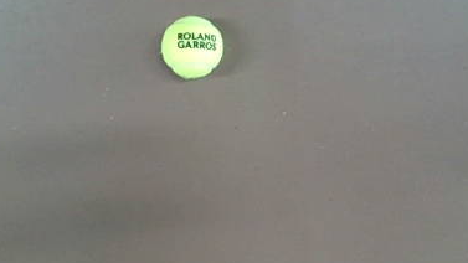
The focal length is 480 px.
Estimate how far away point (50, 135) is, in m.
0.605
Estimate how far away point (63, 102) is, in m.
0.595
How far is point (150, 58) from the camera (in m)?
0.578
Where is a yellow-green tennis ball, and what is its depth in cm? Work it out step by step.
Location: (194, 49)
Opposite edges: (169, 67), (216, 26)
Size in pixels = sqrt((216 - 169)**2 + (67 - 26)**2) = 62 px
Physical size ~ 6.9 cm
Distance from the camera = focal length * physical size / size in pixels = 480 * 6.9 / 62 = 53.4 cm
